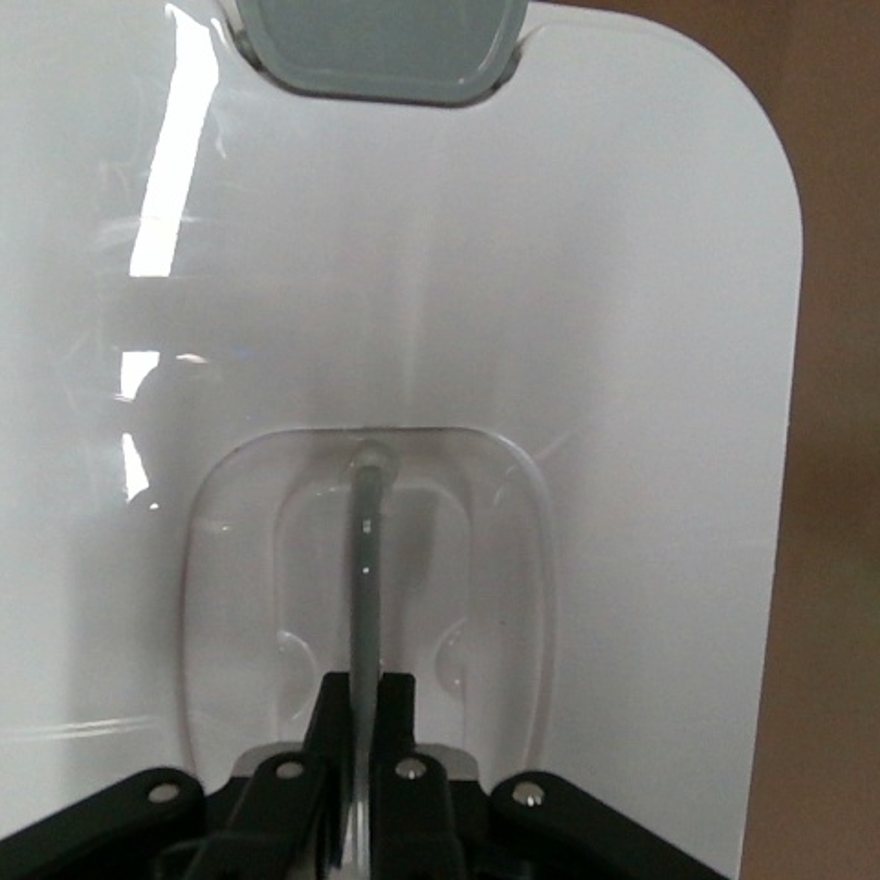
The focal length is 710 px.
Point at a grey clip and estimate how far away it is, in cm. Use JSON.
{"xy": [378, 41], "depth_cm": 17.0}
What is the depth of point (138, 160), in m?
0.167
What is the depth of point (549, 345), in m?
0.192
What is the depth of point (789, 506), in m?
0.565
